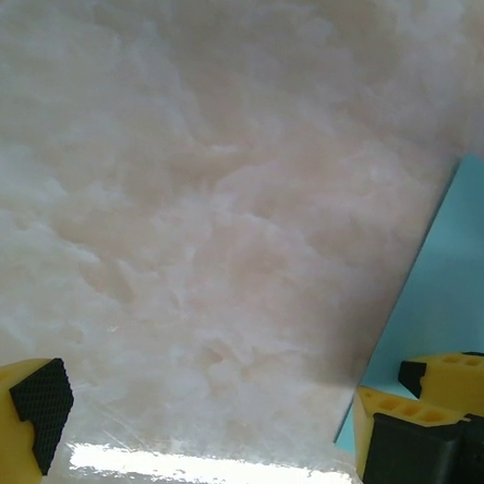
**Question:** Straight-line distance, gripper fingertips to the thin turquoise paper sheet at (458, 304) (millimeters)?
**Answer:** 210 mm

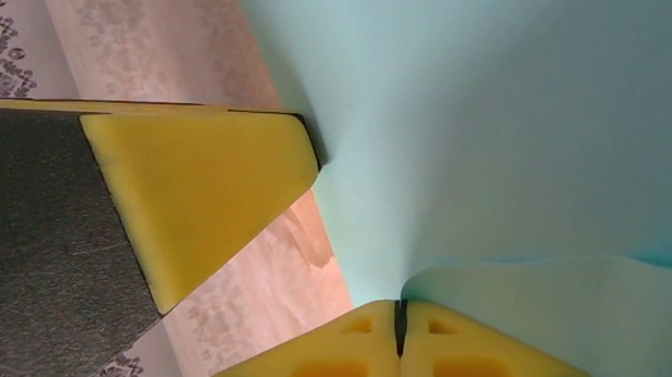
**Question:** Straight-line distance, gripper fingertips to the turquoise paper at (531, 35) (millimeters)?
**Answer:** 62 mm

